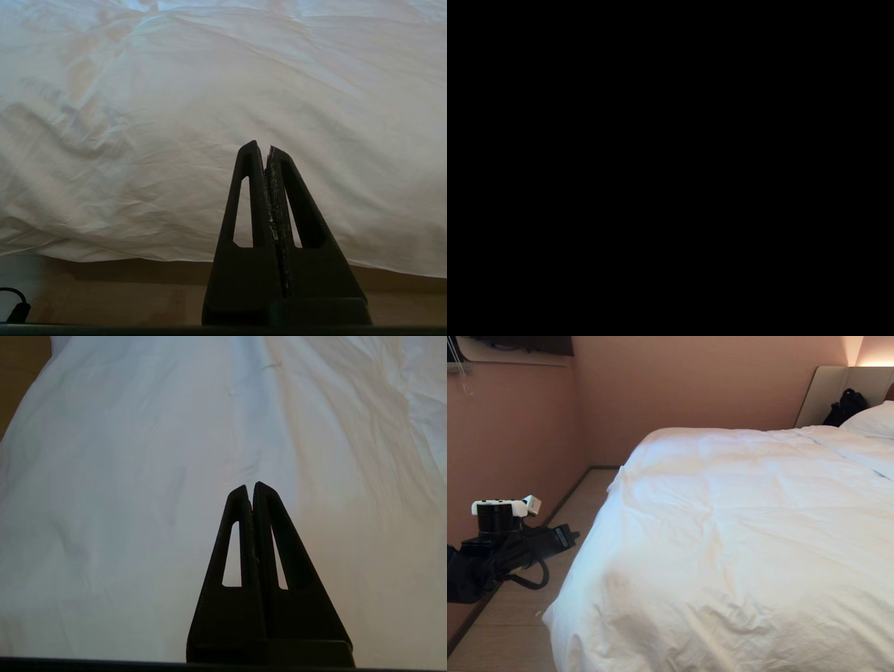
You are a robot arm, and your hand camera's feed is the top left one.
### Check whether the distance from the camera to the surface at x=318, y=53 is below 80 centimeters. (yes/no)
Yes

### Check whether the distance from the camera to the surface at x=169, y=101 is below 80 centimeters. (yes/no)
Yes

### Check whether the distance from the camera to the surface at x=78, y=222 is below 20 centimeters. (yes/no)
No

### Check whether the distance from the camera to the surface at x=268, y=133 is below 80 centimeters. (yes/no)
Yes

### Check whether the distance from the camera to the surface at x=71, y=241 is below 70 centimeters. (yes/no)
Yes

### Check whether the distance from the camera to the surface at x=274, y=47 is below 37 centimeters. (yes/no)
No

